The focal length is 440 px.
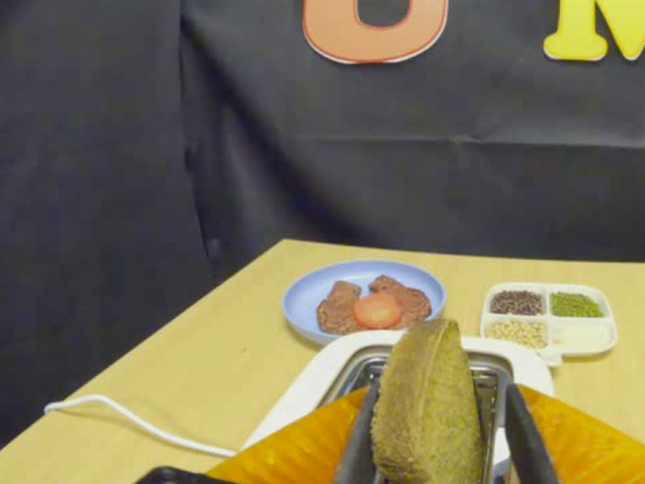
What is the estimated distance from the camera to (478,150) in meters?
0.728

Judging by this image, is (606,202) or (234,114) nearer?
(606,202)

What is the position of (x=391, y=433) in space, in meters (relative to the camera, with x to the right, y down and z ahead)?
(0.014, 0.060, 0.107)

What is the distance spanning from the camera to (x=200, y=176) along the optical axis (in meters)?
0.910

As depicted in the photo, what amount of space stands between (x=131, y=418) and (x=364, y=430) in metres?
0.377

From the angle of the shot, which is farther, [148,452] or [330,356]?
[148,452]

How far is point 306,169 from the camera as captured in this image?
0.849 metres

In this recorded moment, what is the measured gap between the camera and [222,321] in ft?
1.902

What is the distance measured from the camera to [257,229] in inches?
37.10

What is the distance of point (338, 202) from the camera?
2.798 feet

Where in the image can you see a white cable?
(160, 434)

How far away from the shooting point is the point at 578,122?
64.0 cm

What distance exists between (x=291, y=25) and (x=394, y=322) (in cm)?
66.5

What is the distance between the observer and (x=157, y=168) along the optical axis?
82.6 centimetres

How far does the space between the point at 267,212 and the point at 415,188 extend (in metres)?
0.327

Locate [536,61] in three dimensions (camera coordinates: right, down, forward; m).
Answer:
(0.358, -0.365, 0.633)

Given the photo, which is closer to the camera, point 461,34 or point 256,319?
point 256,319

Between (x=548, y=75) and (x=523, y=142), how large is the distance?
0.150 meters
